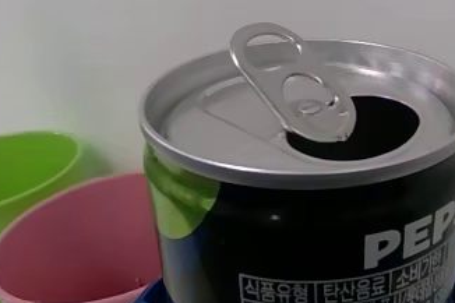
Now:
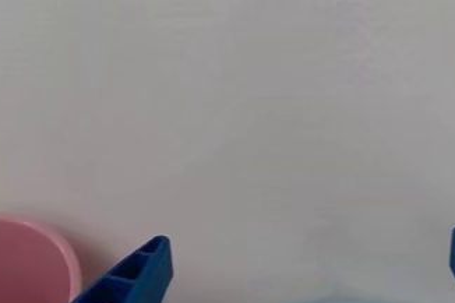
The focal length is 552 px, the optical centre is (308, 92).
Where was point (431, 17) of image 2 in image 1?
[444, 44]
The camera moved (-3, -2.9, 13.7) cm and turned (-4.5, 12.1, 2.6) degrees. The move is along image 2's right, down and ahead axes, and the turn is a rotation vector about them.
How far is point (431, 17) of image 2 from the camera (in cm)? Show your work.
Match in image 1: (444, 44)
Lens distortion: small
Corrected for the turn = (444, 44) rotated by (4.5, -12.1, -2.6) degrees = (322, -2)
Parallax in x = 322 - 431 = -109 px
Pixels from centre = 322 - 308 = 14 px
Depth = (focal length * move right - pixels from centre * move ahead) / parallax = (552 * (-3) - 14 * 13.7) / (-109) = (-1656 - 191.8) / (-109) = -1847.8 / (-109) = 17.0 cm
